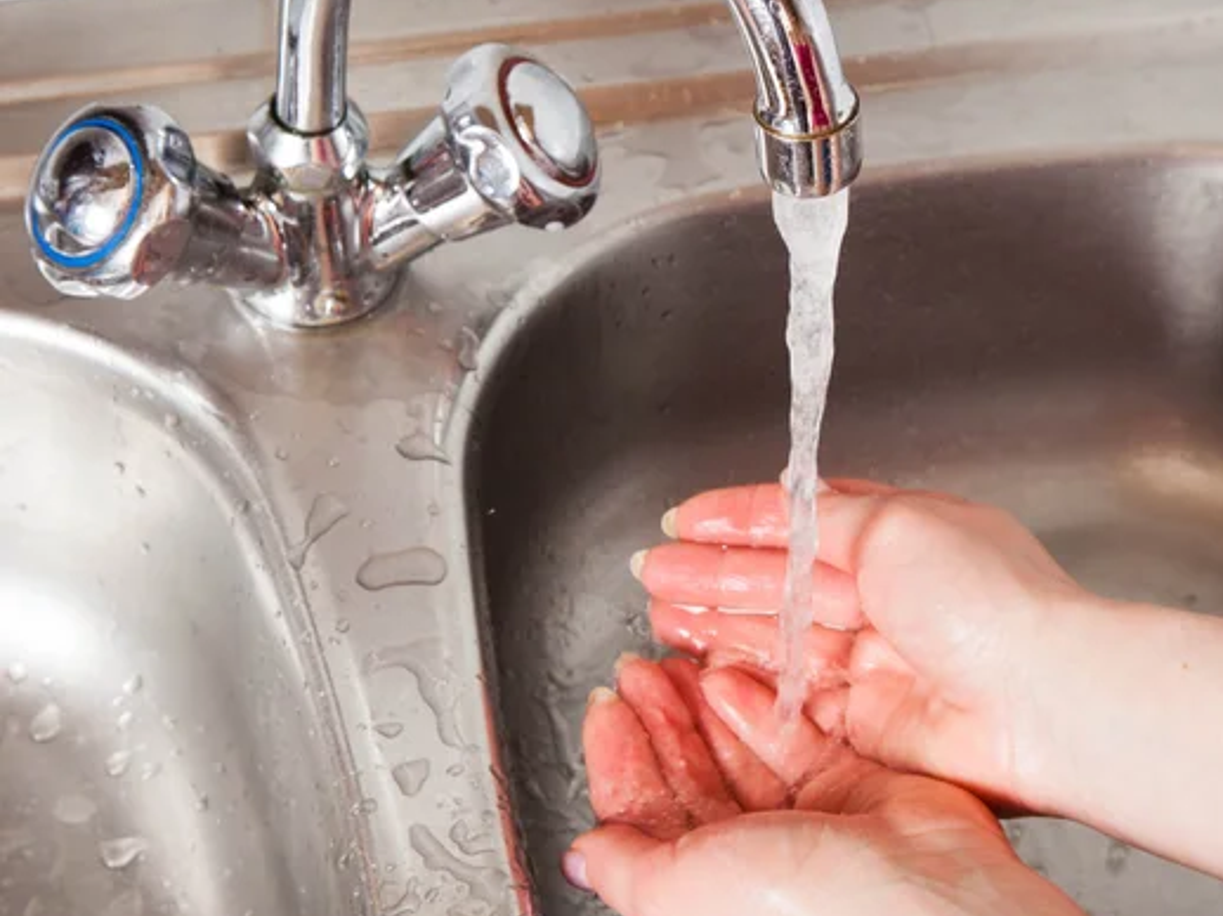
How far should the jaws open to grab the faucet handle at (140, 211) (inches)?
roughly 1.9 inches
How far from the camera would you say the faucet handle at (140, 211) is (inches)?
roughly 27.4 inches
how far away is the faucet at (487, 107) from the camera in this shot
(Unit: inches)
roughly 28.2 inches
